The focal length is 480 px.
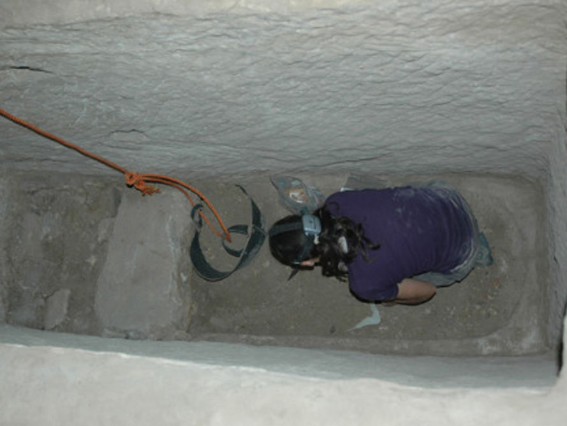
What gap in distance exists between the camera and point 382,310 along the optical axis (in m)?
2.53

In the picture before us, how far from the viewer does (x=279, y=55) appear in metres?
1.58

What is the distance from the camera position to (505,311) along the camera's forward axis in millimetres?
2411

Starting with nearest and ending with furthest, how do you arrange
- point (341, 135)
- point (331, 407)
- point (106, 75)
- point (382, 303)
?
point (331, 407) < point (106, 75) < point (341, 135) < point (382, 303)

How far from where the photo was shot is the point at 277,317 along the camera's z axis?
2628 mm

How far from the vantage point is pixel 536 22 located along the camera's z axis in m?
1.39

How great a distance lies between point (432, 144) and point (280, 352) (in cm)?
110

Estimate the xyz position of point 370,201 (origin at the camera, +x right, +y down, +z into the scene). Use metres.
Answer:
(0.36, -0.05, 2.00)

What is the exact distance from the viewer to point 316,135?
211 centimetres

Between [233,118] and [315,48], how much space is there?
0.58m

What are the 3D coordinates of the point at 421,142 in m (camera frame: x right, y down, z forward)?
(0.60, -0.31, 2.13)

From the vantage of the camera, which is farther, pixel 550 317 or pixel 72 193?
pixel 72 193

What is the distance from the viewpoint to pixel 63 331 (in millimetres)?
2752

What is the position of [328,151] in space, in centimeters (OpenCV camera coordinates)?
(21, -29, 225)

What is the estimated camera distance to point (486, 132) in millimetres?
1993

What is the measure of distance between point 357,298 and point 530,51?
1.47 meters

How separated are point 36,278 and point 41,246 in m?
0.19

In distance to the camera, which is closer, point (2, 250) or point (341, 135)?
point (341, 135)

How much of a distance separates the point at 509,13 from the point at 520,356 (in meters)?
1.52

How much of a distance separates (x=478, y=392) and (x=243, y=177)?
5.52 feet

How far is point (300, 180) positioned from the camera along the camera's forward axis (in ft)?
8.49

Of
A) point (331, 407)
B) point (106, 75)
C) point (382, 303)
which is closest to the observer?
point (331, 407)

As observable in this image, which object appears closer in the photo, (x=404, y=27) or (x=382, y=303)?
(x=404, y=27)
